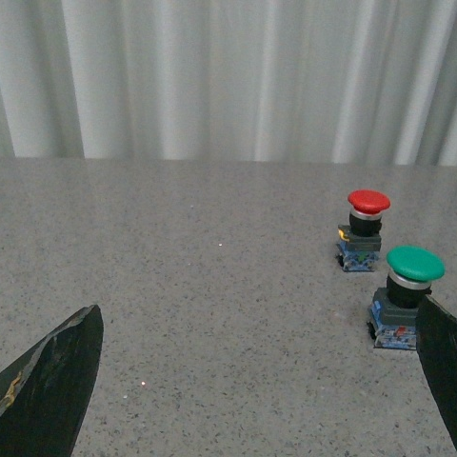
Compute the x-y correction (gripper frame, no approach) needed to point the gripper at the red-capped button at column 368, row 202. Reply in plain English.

It's 5.2 inches right and 3.2 inches down in the gripper's frame.

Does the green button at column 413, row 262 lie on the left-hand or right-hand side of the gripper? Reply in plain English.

Right.

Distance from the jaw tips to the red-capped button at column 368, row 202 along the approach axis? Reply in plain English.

The red-capped button at column 368, row 202 is 9.5 inches ahead.

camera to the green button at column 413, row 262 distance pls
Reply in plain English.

10.3 inches.

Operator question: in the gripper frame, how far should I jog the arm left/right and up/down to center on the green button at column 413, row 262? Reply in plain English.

To center the green button at column 413, row 262 on the tool axis, the gripper moves 5.0 inches right and 3.1 inches down.

